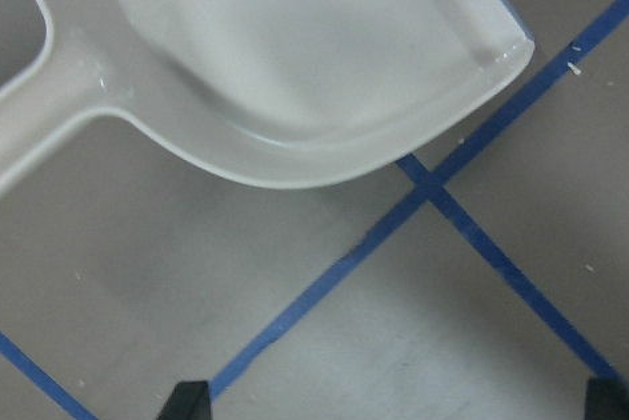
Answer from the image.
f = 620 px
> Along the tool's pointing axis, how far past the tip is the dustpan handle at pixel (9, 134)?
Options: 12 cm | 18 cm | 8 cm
12 cm
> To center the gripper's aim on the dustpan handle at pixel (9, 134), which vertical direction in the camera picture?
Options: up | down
up
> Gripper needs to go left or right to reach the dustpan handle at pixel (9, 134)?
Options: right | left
left
